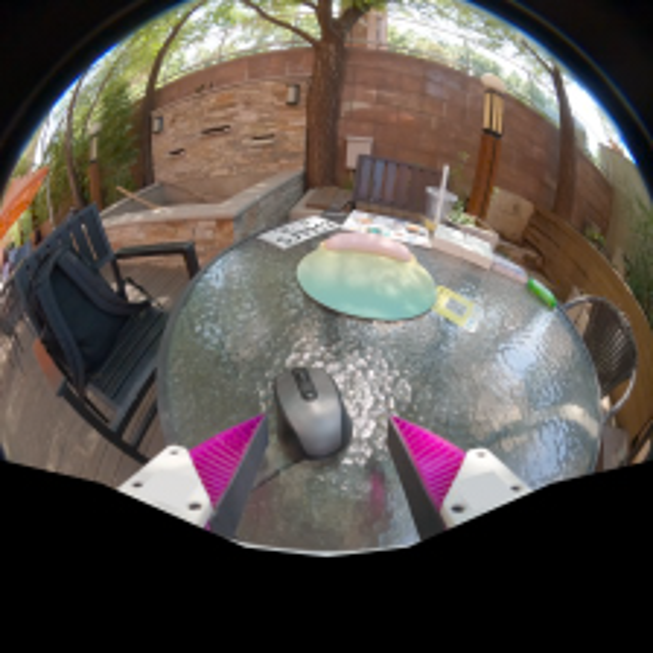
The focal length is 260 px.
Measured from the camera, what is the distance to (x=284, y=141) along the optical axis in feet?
8.208

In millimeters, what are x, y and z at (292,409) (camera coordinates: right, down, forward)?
(-27, 67, 195)

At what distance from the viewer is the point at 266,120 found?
231.3cm

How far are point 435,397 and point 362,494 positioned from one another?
0.415ft

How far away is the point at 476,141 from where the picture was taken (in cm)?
221.0

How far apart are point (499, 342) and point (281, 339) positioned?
308 millimetres

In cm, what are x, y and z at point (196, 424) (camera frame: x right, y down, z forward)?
(-12.2, 9.2, 20.3)

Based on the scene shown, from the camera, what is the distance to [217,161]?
2.725 meters

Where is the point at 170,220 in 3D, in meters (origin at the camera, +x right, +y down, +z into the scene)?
(-1.161, -0.784, 1.509)

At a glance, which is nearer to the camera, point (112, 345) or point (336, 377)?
point (336, 377)

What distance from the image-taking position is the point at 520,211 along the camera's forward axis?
250.8 centimetres

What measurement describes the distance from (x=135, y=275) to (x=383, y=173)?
6.797 feet

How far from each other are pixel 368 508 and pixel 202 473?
0.142m

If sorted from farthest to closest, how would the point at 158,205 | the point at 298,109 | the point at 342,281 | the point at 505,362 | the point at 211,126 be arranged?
the point at 158,205 → the point at 211,126 → the point at 298,109 → the point at 342,281 → the point at 505,362

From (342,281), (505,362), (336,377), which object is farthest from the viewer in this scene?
(342,281)

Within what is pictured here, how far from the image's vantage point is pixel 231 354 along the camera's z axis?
10.64 inches

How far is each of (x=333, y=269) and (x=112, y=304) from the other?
2.532ft

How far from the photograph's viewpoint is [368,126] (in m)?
2.460

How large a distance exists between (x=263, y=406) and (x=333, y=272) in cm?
24.7

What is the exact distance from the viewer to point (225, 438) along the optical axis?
0.393 feet

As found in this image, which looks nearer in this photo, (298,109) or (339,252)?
(339,252)

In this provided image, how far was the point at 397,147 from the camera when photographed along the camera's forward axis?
2579 millimetres

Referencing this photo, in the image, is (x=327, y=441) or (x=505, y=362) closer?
(x=327, y=441)
